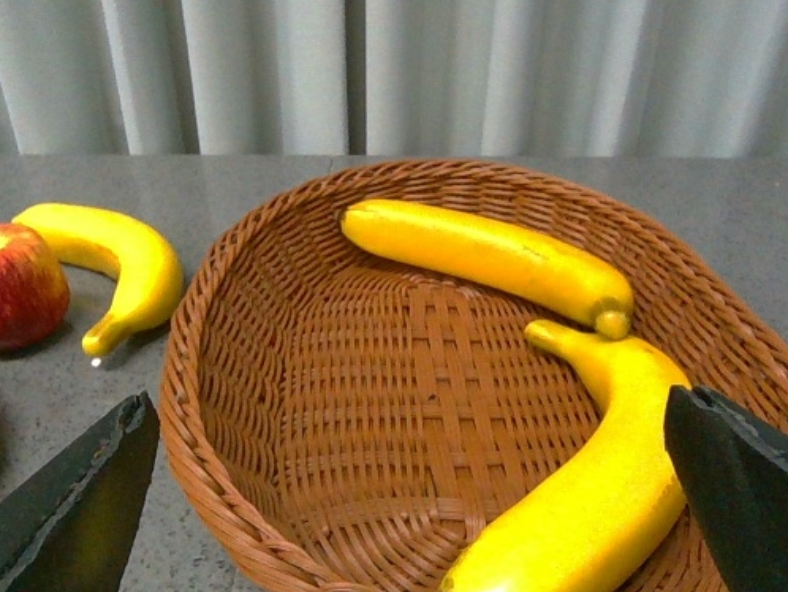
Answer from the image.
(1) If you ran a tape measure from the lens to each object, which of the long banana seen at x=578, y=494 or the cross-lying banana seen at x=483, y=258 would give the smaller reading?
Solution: the long banana
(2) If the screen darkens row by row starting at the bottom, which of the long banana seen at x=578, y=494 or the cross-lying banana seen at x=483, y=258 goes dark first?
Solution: the long banana
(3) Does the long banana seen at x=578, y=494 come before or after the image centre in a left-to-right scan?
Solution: after
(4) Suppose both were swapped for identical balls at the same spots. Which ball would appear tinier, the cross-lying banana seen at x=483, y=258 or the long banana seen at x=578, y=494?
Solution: the cross-lying banana
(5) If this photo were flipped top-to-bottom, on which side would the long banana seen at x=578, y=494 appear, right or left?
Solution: right
